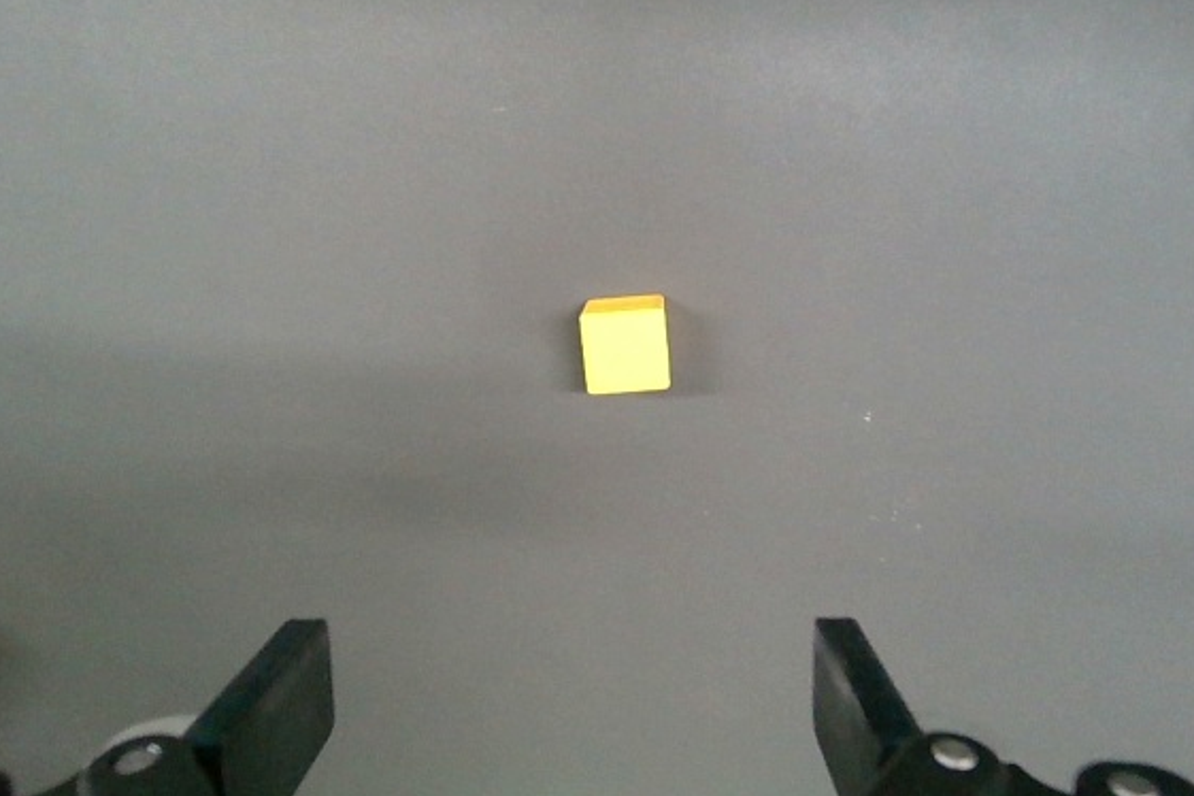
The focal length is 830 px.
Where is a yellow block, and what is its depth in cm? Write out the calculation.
Location: (626, 347)
Edge pixels: (584, 348), (667, 341)
Apparent size = sqrt((667 - 584)**2 + (348 - 341)**2) = 83 px
Actual size ~ 4.9 cm
Distance = focal length * actual size / apparent size = 830 * 4.9 / 83 = 49.0 cm
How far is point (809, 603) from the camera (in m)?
0.581
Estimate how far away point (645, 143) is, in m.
0.512
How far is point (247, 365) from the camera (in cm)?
56.0
